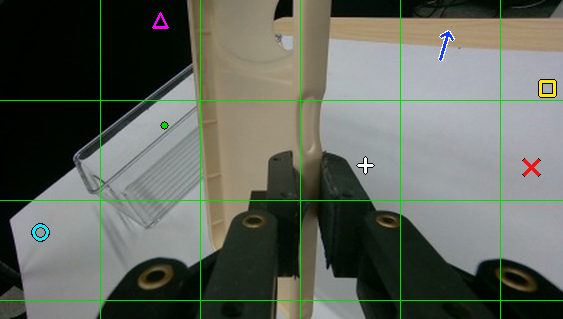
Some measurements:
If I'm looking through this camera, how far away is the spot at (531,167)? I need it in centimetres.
20.5 centimetres
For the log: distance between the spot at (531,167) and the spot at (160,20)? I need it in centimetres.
78.9 centimetres
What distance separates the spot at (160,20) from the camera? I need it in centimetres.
71.9 centimetres
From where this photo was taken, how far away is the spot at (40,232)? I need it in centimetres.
37.4 centimetres
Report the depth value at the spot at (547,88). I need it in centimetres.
24.4 centimetres
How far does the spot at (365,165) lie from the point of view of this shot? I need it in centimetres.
26.0 centimetres
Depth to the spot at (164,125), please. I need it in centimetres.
44.3 centimetres
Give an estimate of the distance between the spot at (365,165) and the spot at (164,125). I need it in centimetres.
32.0 centimetres
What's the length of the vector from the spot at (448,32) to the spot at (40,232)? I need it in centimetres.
59.7 centimetres
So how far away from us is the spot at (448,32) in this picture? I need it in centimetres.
38.0 centimetres
